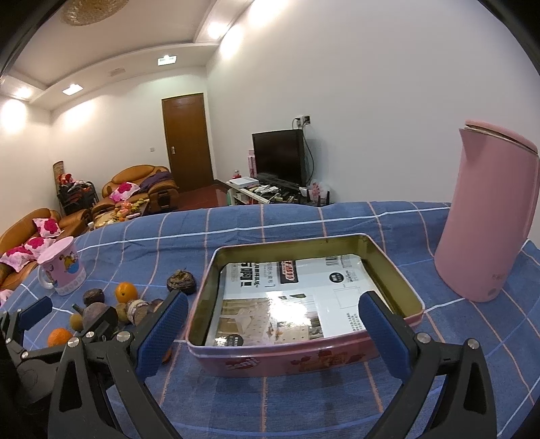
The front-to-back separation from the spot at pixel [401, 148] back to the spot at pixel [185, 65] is 2.09 meters.
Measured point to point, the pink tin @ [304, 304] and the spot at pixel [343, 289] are 0.05 meters apart.
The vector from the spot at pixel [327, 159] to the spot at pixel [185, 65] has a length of 4.00 meters.
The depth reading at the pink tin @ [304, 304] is 0.22 meters.
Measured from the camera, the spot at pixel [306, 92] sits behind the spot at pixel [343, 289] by 1.14 meters.
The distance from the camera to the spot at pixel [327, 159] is 1.44 meters.
